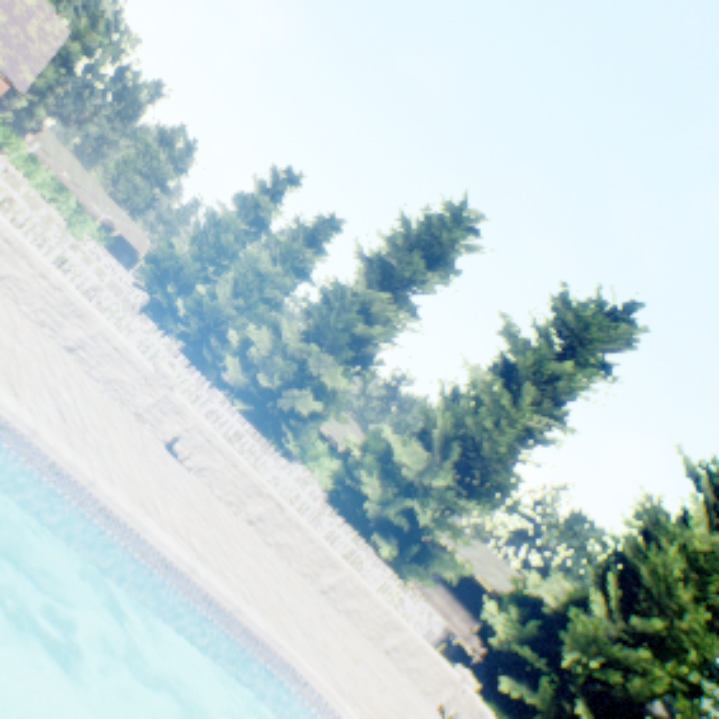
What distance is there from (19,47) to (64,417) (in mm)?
34093

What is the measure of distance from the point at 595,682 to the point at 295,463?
15389mm

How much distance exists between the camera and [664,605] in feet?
69.3

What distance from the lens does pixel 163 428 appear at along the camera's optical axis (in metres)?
13.7

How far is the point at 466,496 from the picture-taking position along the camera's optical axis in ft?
85.8

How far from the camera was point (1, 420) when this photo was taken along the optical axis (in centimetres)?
723

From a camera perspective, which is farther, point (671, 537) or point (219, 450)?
point (671, 537)

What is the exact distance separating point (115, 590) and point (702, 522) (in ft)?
56.2

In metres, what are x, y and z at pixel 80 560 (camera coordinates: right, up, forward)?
(-2.92, -2.08, 8.20)

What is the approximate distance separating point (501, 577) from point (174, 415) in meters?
44.1

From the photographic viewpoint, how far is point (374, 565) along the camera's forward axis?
2185cm

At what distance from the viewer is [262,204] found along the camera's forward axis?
149 ft

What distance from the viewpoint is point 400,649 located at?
727 inches

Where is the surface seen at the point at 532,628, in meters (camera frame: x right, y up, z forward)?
(3.78, -6.24, 20.84)

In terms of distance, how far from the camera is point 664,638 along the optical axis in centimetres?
2151

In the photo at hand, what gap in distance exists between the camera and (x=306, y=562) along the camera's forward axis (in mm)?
16320

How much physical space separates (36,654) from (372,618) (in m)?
10.2

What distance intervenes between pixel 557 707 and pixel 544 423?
8045 millimetres

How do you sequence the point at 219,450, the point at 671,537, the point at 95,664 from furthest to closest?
the point at 671,537 > the point at 219,450 > the point at 95,664

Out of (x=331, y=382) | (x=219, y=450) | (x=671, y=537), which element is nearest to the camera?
(x=219, y=450)

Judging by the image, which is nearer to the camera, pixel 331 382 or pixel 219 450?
pixel 219 450

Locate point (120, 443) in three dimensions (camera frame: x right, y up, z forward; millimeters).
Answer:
(-3272, -1131, 10715)
